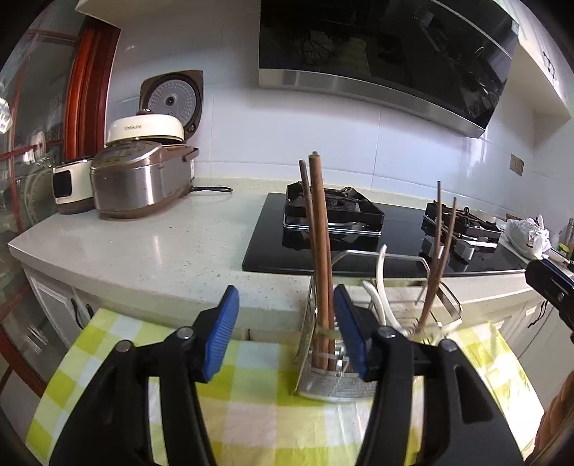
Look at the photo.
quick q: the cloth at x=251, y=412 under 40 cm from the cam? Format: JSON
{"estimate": true}
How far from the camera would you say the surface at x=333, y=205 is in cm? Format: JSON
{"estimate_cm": 44.9}
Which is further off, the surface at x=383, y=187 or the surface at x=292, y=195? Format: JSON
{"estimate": "surface at x=383, y=187"}
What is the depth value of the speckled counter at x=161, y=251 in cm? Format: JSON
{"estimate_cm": 33.4}
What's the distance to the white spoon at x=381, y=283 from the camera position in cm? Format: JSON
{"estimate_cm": 20.8}
